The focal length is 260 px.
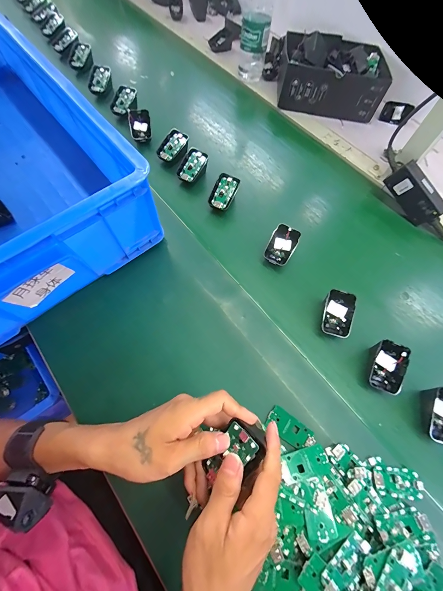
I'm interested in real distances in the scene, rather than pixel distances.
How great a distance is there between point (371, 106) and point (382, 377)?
2.110 feet

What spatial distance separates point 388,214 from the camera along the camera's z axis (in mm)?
565

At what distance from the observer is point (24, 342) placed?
1.688 feet

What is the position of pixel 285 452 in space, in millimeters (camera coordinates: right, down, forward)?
(82, 199, 324)

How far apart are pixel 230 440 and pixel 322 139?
2.200 feet

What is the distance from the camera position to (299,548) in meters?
0.282

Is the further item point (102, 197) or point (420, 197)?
point (420, 197)

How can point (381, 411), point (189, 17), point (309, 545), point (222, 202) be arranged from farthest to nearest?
1. point (189, 17)
2. point (222, 202)
3. point (381, 411)
4. point (309, 545)

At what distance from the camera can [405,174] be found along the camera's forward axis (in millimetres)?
479

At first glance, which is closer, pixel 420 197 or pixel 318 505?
pixel 318 505

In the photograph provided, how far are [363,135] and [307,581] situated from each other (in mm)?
831

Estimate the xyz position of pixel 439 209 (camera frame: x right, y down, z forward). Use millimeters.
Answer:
(406, -159, 476)

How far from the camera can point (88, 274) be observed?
39.2 cm

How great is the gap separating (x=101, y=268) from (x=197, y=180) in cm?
27.6

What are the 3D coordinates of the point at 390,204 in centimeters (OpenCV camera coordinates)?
(37.7, -20.2, 57.0)

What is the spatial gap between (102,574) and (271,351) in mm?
342

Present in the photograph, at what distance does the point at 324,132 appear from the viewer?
624 mm

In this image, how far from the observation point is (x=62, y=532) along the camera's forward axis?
0.327 m

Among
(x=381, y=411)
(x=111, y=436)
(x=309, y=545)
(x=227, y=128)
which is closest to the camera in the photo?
(x=111, y=436)

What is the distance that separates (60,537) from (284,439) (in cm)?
30.7

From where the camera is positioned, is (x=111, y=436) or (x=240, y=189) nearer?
(x=111, y=436)

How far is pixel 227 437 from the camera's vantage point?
0.818 feet

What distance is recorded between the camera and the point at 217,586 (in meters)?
0.191
